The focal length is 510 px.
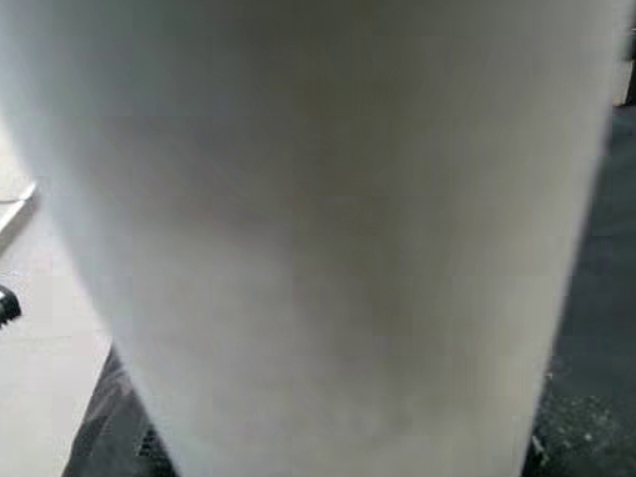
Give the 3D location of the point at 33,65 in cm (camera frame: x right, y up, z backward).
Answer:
(-2.3, 1.4, -4.0)

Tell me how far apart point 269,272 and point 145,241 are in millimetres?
12

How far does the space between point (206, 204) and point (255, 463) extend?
3.6cm

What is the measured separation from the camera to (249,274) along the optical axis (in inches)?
1.89

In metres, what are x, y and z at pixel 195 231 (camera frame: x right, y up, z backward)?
(-0.011, 0.001, -0.046)

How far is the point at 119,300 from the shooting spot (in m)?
0.05

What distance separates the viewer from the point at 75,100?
0.04 meters

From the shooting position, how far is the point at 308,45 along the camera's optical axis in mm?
39

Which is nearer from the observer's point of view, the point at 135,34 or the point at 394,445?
the point at 135,34

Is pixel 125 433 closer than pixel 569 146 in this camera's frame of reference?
No

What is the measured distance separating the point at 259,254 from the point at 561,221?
0.097 ft

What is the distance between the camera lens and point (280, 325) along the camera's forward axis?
5.1 centimetres

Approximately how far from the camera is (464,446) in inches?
2.39

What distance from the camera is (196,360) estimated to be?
0.05 meters

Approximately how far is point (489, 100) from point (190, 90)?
0.02 metres

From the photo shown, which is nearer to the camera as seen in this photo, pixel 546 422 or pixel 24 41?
pixel 24 41

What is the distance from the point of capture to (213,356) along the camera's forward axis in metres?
0.05

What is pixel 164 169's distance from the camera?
0.140ft

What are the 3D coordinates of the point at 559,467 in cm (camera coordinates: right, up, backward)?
(3.1, -2.9, -6.5)

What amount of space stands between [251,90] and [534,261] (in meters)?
0.03
